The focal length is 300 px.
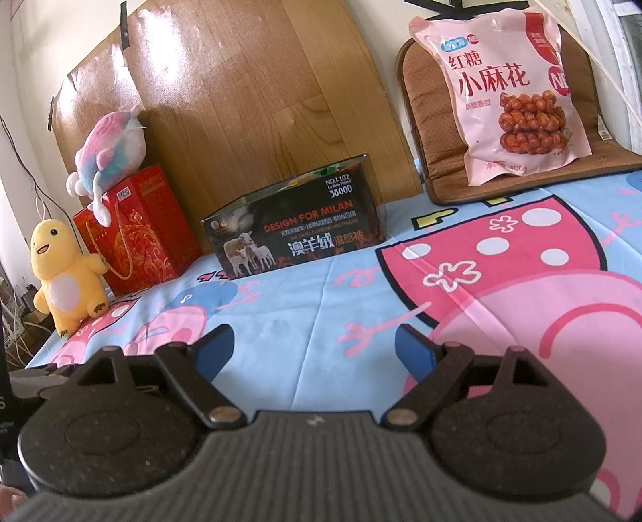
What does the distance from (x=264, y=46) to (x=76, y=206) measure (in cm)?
64.0

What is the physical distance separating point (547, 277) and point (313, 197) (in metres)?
0.216

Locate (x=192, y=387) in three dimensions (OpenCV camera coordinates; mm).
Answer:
(-31, 33, 65)

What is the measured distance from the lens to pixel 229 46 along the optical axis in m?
0.366

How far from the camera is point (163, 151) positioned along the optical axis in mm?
482

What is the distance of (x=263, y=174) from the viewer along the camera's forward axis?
1.557 feet

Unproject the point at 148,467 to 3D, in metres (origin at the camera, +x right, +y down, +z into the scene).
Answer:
(-0.030, 0.039, 0.038)

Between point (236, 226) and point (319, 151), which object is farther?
point (319, 151)

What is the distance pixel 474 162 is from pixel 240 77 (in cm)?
35.9

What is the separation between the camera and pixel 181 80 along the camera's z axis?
40.9 cm

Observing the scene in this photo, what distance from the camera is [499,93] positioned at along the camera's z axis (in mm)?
259

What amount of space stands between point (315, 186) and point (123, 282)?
1.460 feet

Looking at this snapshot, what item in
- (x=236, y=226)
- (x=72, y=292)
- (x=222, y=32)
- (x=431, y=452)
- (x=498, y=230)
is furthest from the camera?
(x=72, y=292)

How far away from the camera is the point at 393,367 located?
14.8 centimetres

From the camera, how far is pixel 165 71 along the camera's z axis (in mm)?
403

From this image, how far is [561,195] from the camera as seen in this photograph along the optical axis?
0.220 metres

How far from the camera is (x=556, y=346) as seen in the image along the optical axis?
10.7 cm

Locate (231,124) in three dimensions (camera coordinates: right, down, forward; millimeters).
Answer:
(-134, -211, 435)

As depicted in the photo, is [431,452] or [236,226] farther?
[236,226]

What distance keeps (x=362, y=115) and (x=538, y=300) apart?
0.356 metres

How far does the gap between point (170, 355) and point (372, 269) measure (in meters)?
0.197

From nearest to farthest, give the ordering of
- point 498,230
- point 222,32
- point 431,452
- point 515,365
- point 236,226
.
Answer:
1. point 431,452
2. point 515,365
3. point 498,230
4. point 236,226
5. point 222,32

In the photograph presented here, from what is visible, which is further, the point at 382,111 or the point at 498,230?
the point at 382,111
